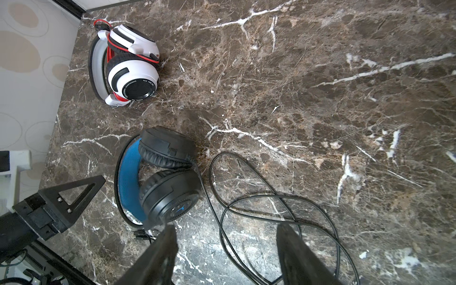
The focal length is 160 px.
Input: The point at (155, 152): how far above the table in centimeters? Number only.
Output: 9.7
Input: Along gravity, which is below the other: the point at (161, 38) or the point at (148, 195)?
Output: point at (161, 38)
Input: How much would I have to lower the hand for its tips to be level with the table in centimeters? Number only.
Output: 19.7
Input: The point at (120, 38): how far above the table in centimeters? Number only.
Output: 9.4
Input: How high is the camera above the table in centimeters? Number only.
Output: 29.1
